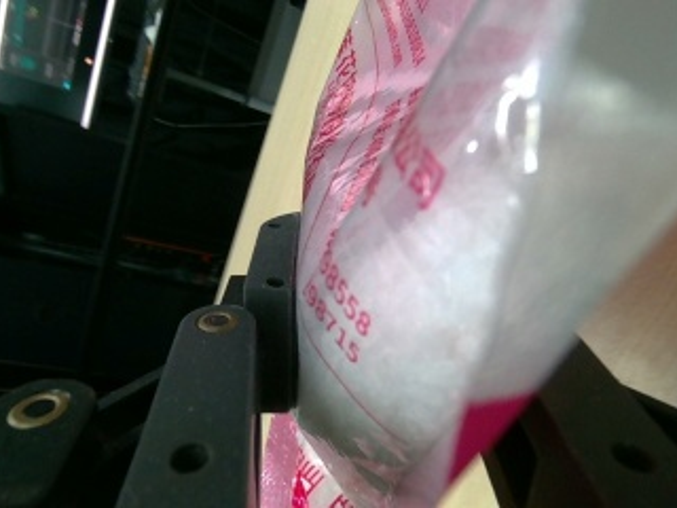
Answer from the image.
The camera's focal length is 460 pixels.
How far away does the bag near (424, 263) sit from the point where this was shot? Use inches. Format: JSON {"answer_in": 2.4}
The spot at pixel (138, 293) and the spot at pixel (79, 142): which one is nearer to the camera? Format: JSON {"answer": "spot at pixel (138, 293)"}
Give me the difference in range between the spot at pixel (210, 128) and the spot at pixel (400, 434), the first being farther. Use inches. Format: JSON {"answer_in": 54.4}
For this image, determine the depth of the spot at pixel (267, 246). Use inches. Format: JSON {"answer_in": 4.0}
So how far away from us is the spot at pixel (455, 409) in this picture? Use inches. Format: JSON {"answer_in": 2.5}
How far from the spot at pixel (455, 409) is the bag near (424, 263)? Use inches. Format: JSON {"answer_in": 0.8}
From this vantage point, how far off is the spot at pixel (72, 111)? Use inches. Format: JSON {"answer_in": 63.5}
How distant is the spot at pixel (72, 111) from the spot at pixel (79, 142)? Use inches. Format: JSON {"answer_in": 4.4}
